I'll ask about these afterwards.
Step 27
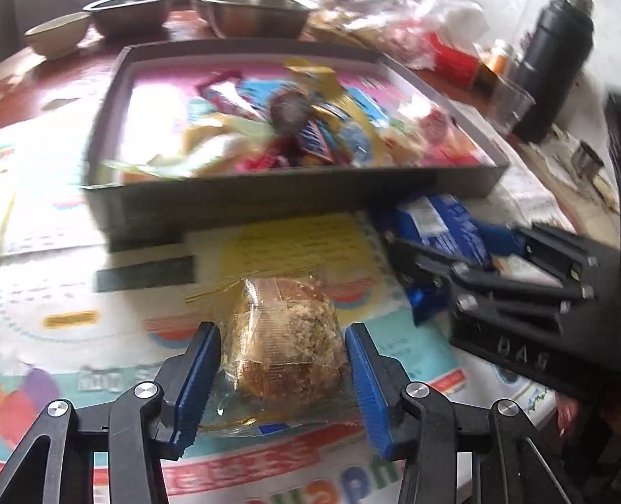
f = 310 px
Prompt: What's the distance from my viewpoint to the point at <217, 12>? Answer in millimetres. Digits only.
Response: 296

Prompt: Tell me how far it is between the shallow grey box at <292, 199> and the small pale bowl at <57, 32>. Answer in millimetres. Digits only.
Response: 445

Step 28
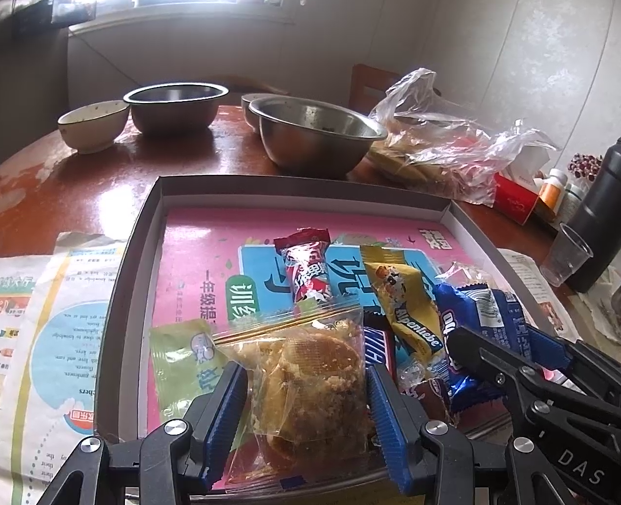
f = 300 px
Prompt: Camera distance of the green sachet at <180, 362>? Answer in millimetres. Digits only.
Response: 137

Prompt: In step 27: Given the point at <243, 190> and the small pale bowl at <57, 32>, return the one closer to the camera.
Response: point at <243, 190>

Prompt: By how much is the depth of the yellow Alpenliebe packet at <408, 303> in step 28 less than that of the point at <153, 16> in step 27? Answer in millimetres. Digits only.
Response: 174

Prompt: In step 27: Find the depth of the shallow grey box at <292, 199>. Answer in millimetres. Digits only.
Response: 160

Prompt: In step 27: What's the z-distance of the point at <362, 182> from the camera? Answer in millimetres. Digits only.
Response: 166

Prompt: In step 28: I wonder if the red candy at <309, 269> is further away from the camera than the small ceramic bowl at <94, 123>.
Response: no

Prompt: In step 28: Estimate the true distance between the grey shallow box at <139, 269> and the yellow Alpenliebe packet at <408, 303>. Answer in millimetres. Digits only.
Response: 162

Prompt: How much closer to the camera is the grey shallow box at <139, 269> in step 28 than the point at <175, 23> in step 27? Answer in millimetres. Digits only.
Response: 247

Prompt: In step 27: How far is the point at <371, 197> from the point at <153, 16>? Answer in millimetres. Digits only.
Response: 458

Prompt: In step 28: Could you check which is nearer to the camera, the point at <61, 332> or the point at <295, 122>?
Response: point at <61, 332>

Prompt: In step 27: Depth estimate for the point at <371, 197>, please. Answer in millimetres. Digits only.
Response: 182

